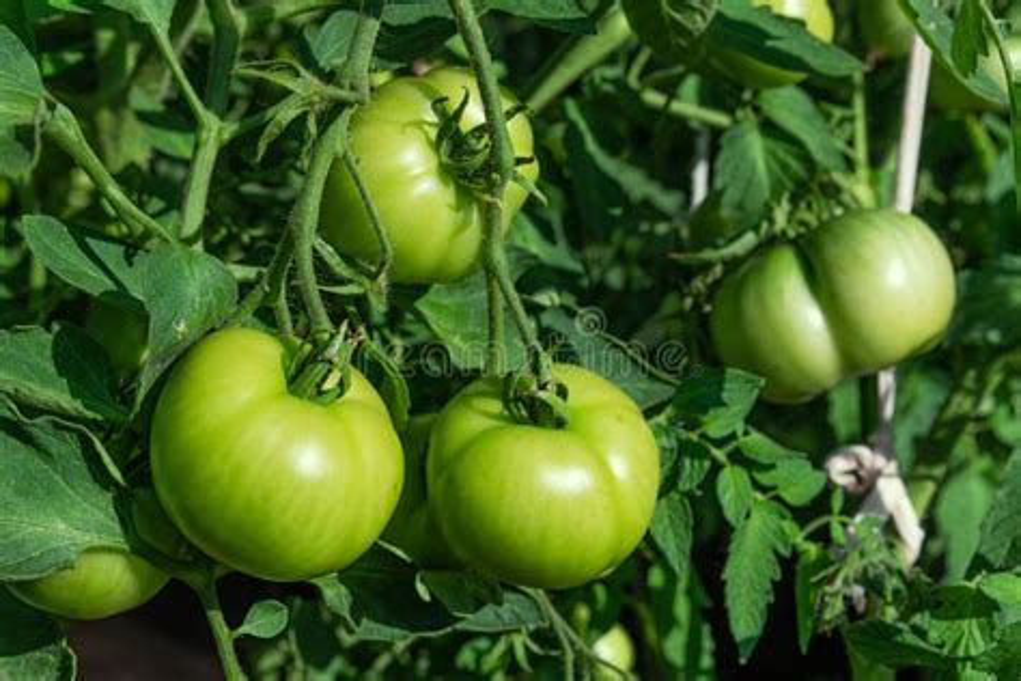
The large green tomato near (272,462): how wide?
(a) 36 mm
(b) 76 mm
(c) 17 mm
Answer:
(b) 76 mm
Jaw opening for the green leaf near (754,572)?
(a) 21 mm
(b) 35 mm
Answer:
(a) 21 mm
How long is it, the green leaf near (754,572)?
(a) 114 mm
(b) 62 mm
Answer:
(b) 62 mm
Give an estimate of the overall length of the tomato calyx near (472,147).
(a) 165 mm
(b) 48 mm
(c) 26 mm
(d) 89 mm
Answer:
(b) 48 mm
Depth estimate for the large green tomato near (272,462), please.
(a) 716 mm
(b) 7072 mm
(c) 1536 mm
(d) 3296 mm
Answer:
(a) 716 mm
